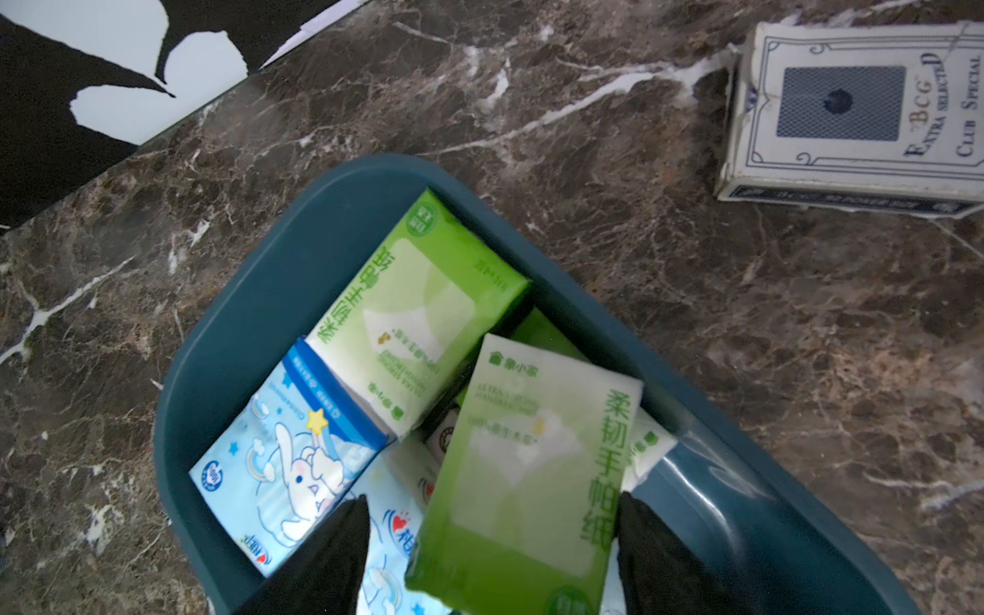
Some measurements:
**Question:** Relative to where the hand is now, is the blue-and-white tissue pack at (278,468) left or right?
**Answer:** left

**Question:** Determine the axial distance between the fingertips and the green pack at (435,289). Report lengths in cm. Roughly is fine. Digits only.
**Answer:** 5

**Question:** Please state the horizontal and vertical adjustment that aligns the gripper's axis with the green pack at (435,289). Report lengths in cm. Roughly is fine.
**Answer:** left by 2 / up by 4

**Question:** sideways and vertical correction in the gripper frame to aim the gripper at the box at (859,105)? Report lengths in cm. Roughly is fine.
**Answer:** right by 15 / up by 10

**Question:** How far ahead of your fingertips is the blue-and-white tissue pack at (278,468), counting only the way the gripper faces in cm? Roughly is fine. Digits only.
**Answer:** 3

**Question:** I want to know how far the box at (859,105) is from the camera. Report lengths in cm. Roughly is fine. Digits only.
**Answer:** 14

